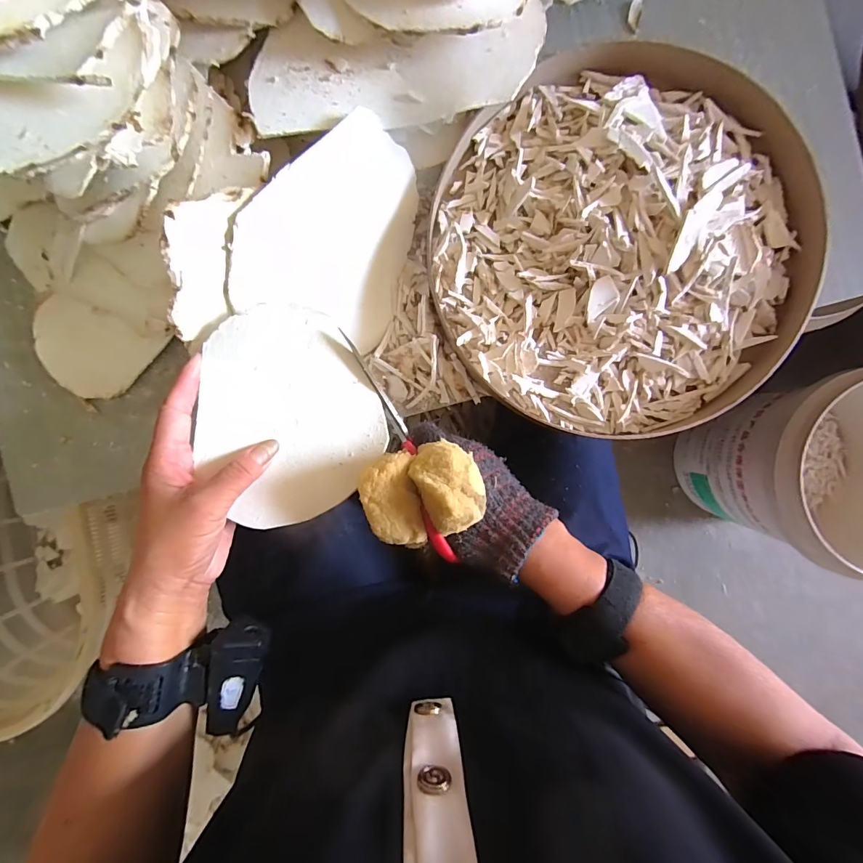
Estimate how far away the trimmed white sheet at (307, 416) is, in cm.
29.6
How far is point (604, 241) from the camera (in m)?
0.315
